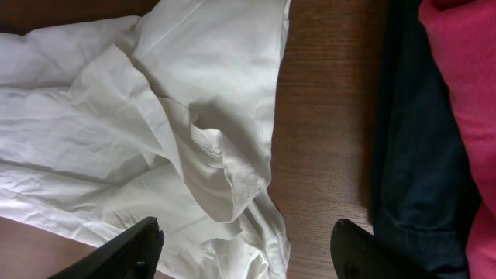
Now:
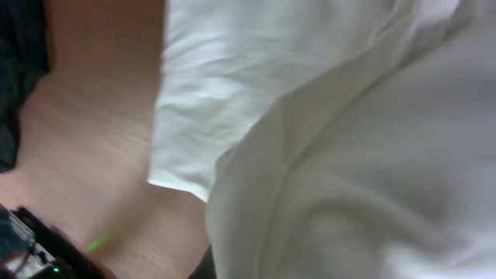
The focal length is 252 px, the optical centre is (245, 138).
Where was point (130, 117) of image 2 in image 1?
out of view
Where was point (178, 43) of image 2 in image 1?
out of view
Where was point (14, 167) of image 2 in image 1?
out of view
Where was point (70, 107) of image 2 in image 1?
out of view
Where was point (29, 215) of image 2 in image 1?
out of view
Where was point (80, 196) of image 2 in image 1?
out of view
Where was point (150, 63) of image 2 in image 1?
out of view
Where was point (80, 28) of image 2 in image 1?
out of view
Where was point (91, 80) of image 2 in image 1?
out of view
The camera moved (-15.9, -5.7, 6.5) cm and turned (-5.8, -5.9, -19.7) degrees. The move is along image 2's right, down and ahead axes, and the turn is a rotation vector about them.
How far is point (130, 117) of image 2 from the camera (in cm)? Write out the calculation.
Match in image 1: out of view, so can't triangulate
Depth by eye ≈ 29.8 cm
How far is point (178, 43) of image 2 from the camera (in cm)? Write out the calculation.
Match in image 1: out of view, so can't triangulate
Depth by eye ≈ 23.6 cm
